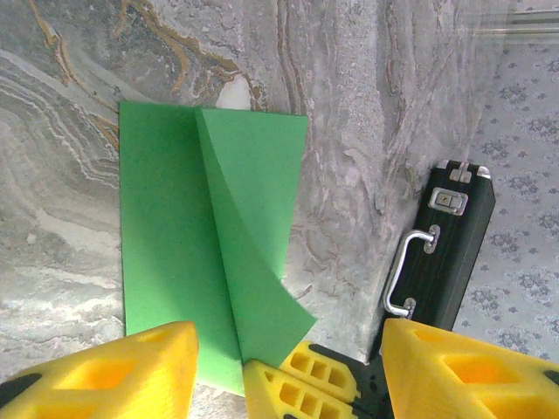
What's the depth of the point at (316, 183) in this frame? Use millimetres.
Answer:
217 mm
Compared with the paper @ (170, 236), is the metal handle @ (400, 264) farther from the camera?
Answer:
Yes
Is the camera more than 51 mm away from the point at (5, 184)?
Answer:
Yes
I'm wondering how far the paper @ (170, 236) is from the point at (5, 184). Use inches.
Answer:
2.2 in
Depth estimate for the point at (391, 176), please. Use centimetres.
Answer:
32.5 cm
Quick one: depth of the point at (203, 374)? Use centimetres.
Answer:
18.0 cm
